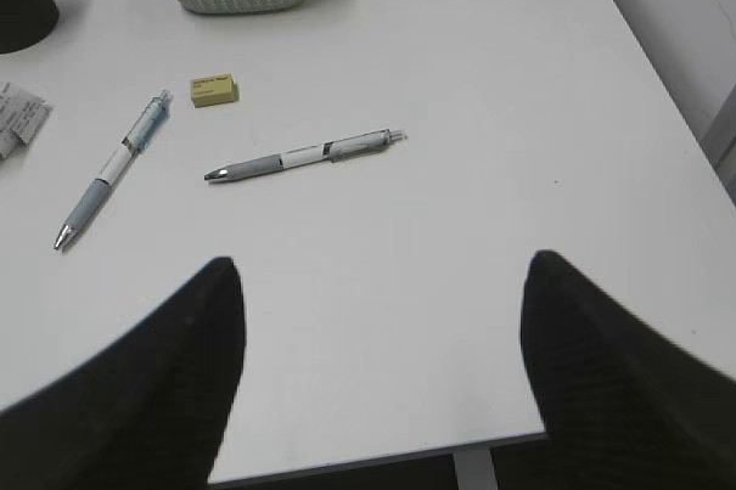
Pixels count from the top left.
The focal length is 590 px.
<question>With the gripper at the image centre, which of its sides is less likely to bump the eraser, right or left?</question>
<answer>right</answer>
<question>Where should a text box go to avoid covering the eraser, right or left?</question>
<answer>right</answer>
